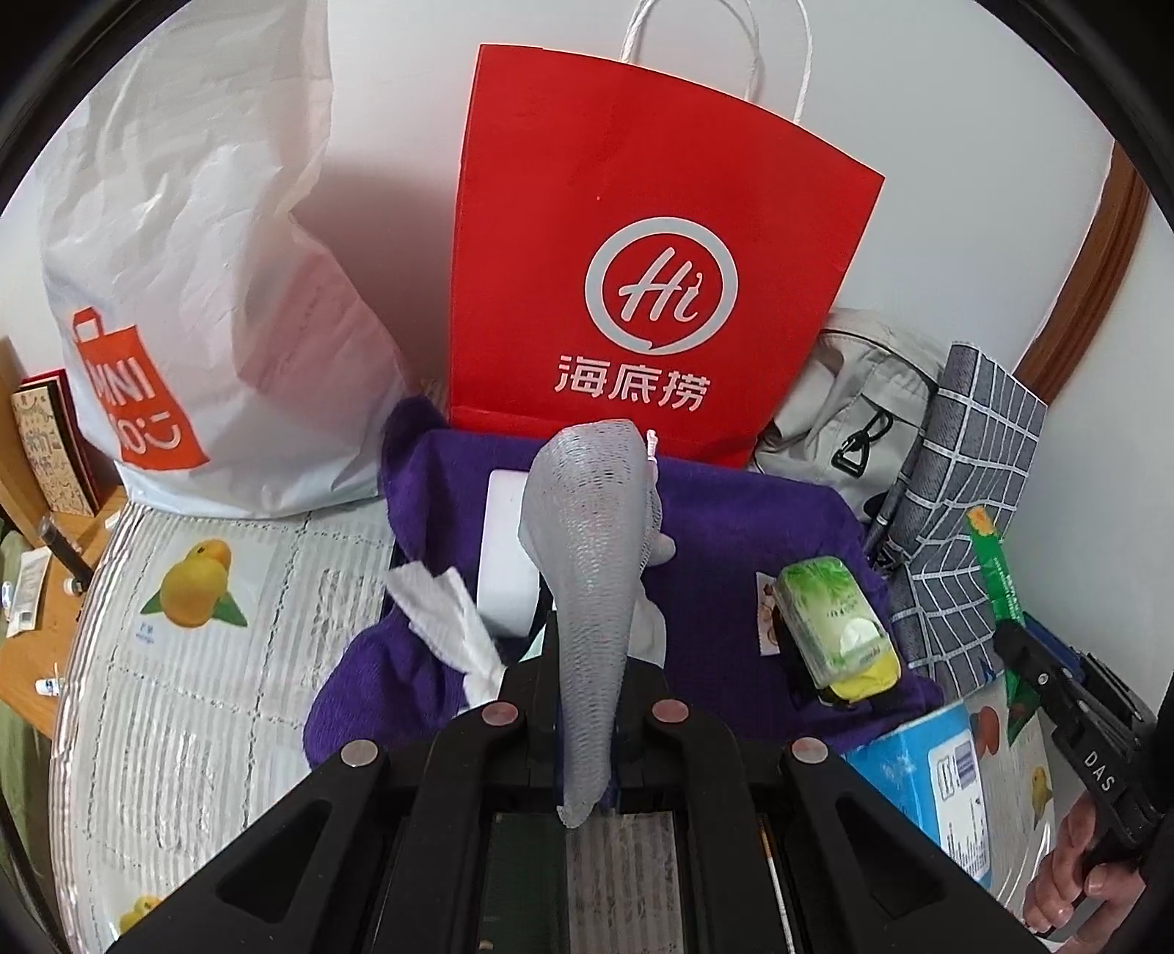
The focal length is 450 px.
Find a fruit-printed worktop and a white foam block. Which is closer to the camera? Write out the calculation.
Fruit-printed worktop: pixel (221, 661), depth ≈ 18.5 cm
White foam block: pixel (507, 558), depth ≈ 21.6 cm
Depths: 18.5 < 21.6
Closer: fruit-printed worktop
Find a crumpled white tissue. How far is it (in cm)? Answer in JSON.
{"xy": [448, 617], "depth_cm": 20.3}
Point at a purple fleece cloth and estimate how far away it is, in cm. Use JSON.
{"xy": [734, 529], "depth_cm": 32.4}
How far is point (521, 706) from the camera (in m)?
0.078
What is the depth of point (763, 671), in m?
0.259
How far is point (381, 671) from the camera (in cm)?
18.2
